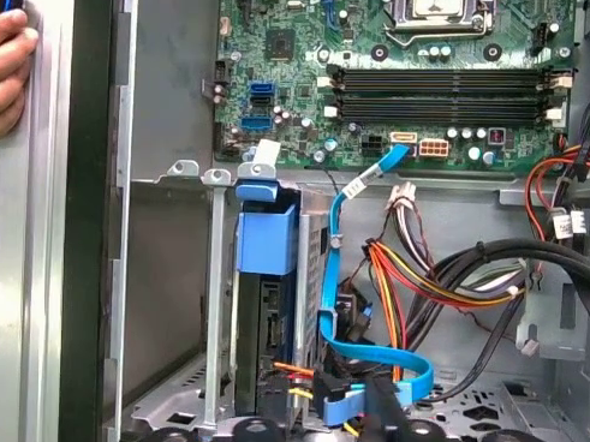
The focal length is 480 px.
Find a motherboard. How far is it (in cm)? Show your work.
Pixel: (375, 34)
Opposite edges: (219, 39), (573, 46)
Size in the image = √((573 - 219)² + (46 - 39)²) = 354 px
Physical size ≈ 24.8 cm
Distance = focal length · physical size / size in the image = 480 · 24.8 / 354 = 33.6 cm
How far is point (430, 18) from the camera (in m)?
0.326
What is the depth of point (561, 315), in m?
0.275
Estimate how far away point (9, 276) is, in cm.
42.2
